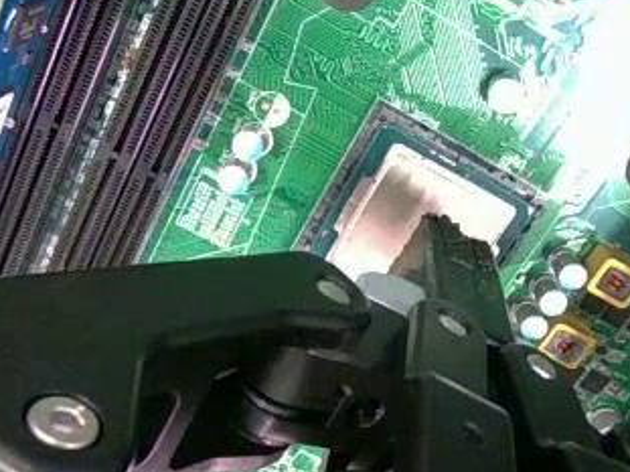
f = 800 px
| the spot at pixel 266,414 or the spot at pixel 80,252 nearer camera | the spot at pixel 266,414 |
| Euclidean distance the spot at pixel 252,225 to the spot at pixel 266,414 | 3.0in |
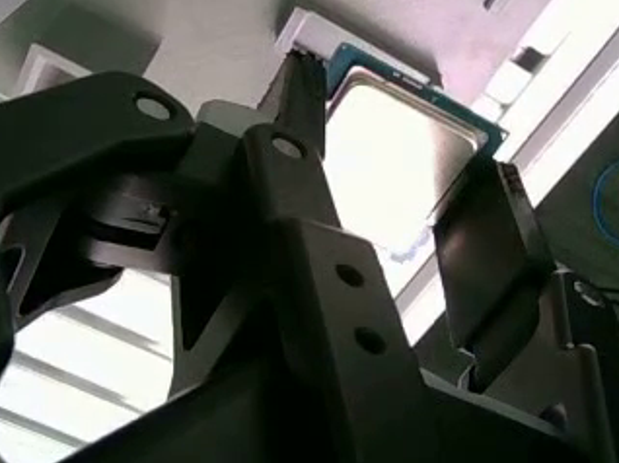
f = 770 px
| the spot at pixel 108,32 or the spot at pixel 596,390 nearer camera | the spot at pixel 596,390 |
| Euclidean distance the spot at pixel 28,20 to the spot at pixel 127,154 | 7.6in |
